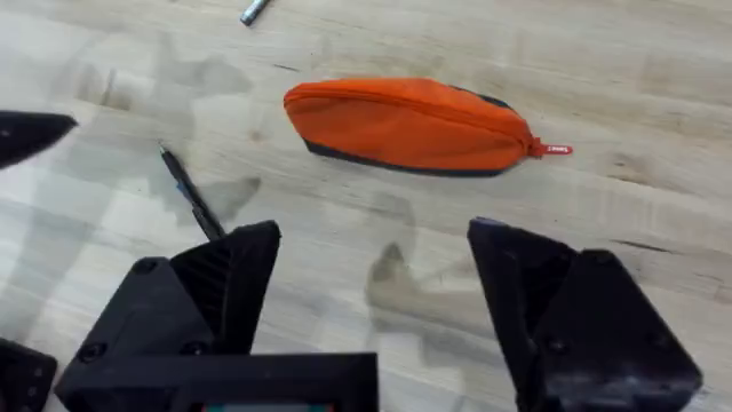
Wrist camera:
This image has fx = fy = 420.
How far off is pixel x=561, y=187 from whoever took this picture?
16.2 inches.
Please compare the bag @ x=413, y=124 and pixel x=364, y=274 and say which is nearer to the camera.
The bag @ x=413, y=124.
Now find how far pixel x=364, y=274 is from pixel x=561, y=187.
8.4 inches.
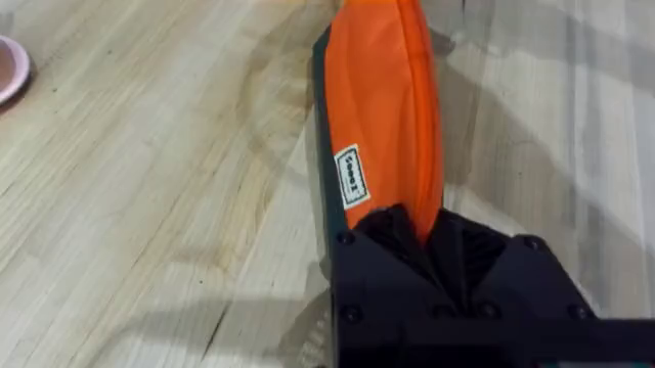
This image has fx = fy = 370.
How far off is pixel x=25, y=337 from whoever took this picture?
8.5 inches.
Please compare pixel x=187, y=46 and the bag @ x=384, y=102 and say which is nearer to the camera.
The bag @ x=384, y=102.
Now find how far the bag @ x=384, y=102 is from pixel x=386, y=341.
4.6 inches.
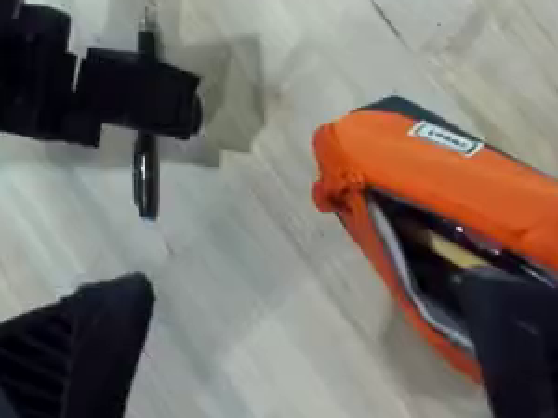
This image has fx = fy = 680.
How far off is pixel x=21, y=294 from whoever took this picture?
20.9 inches.
Please compare the bag @ x=499, y=231 and the pen @ x=147, y=177 and say which is nearer to the camera.
The bag.
Now find how far the pen @ x=147, y=177 is from pixel x=257, y=314.
4.8 inches.
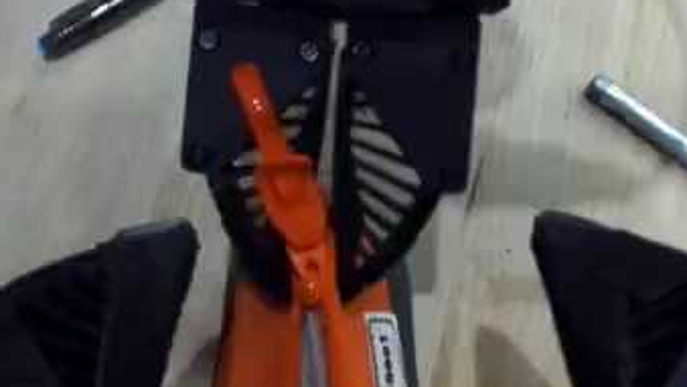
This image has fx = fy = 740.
How far off is pixel x=426, y=347 from whoever took this picture?
12.5 inches.
Please compare pixel x=365, y=69 and pixel x=118, y=51 and say which is nearer to the camera.
Pixel x=365, y=69.
Now find how far pixel x=118, y=51 is from pixel x=161, y=104.
1.3 inches.
